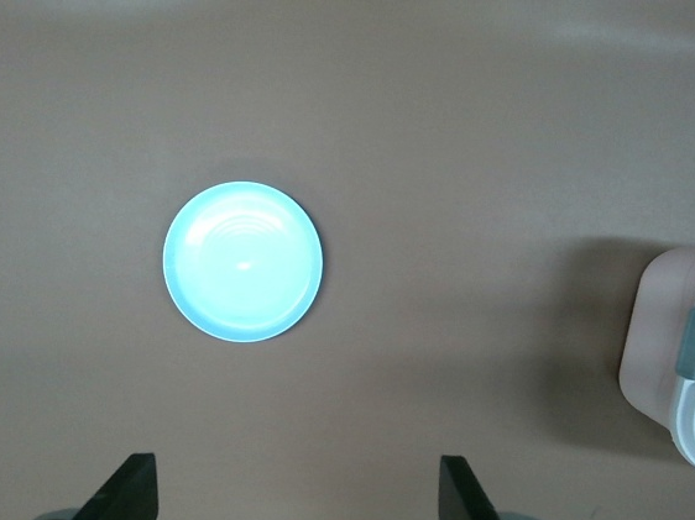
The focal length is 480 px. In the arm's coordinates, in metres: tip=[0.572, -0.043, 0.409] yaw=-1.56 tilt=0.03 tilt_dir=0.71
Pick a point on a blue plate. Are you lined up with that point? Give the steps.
Blue plate: pixel (241, 262)
Going straight down, the gripper lands at: (326, 331)
Offset right in the image ≈ -0.097 m
Offset up in the image ≈ 0.085 m
Image right, in the arm's axes = (cos(yaw), sin(yaw)) = (cos(-1.56), sin(-1.56)) = (0.011, -1.000)
Image up, in the arm's axes = (-sin(yaw), cos(yaw)) = (1.000, 0.011)
Move = offset right × image right + offset up × image up = -0.097 × (0.011, -1.000) + 0.085 × (1.000, 0.011) = (0.084, 0.098) m
New position = tip + move = (0.572, -0.043) + (0.084, 0.098) = (0.656, 0.055) m
Distance to move = √(0.084² + 0.098²) = 0.129 m
Lined up (within 0.02 m)? 0.129 ≥ 0.02, so no
